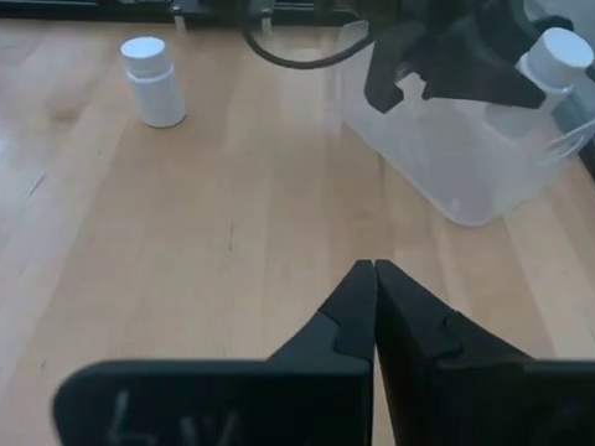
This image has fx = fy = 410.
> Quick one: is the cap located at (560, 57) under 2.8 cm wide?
No.
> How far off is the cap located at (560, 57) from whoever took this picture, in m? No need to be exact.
Around 0.25 m.
